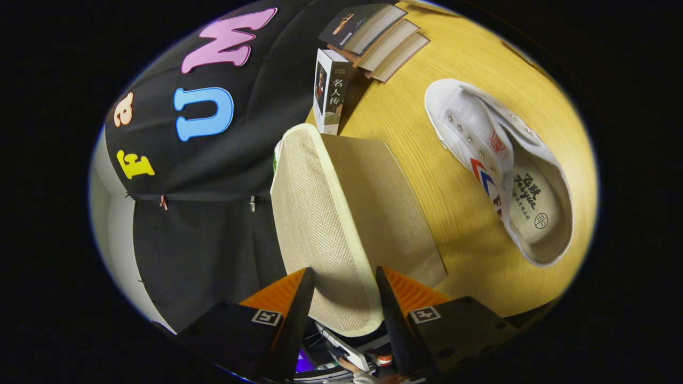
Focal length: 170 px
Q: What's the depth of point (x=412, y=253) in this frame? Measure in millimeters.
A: 185mm
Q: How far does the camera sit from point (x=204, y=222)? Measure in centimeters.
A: 88.1cm
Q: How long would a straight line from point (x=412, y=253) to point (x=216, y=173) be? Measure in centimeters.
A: 109.6cm
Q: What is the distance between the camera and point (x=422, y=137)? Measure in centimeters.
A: 23.5cm
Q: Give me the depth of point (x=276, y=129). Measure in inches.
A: 28.8in
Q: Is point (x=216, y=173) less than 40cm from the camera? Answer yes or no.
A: no
